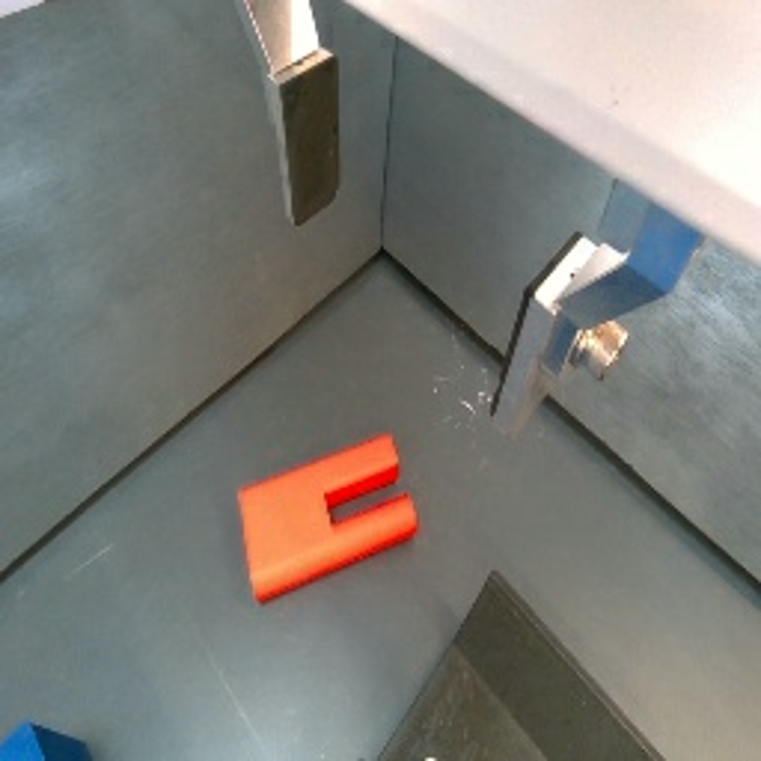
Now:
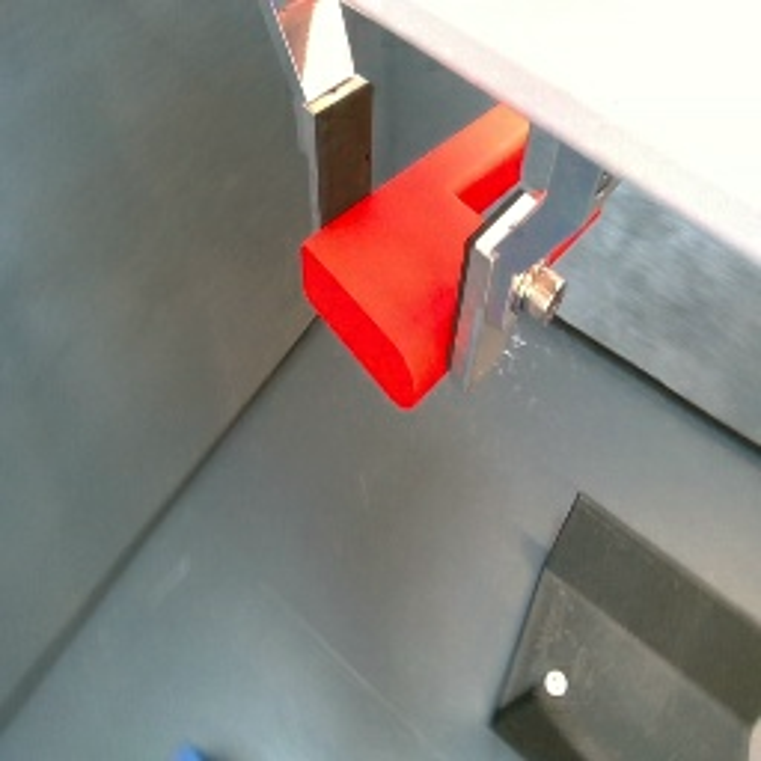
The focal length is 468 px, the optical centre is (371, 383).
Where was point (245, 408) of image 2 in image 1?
[197, 415]
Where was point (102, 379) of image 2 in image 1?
[54, 363]
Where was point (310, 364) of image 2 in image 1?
[268, 383]
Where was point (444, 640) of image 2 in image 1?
[331, 690]
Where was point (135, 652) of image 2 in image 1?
[45, 620]
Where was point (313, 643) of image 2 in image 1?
[203, 656]
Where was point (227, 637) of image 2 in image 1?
[127, 628]
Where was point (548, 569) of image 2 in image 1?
[456, 646]
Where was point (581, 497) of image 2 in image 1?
[493, 577]
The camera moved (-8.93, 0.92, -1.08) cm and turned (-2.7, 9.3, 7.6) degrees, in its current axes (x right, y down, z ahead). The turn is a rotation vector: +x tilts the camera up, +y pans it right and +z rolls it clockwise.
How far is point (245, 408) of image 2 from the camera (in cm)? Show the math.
Same point in image 1: (197, 415)
Lens distortion: small, but non-square pixels can throw off triangulation
Depth by eye ≈ 32.6 cm
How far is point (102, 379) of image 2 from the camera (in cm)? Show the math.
Same point in image 1: (54, 363)
Lens distortion: small
Without the rotation = (54, 363) rotated by (2.7, -9.3, -7.6) degrees = (-73, 390)
Parallax in x = -73 - 102 = -175 px
Pixels from centre = -73 - 371 = -444 px
Depth = (focal length · move right - pixels from centre · move ahead) / parallax = (468 · (-8.93) - (-444) · (-1.08)) / (-175) = (-4179.24 - 479.52) / (-175) = -4658.76 / (-175) = 26.6 cm
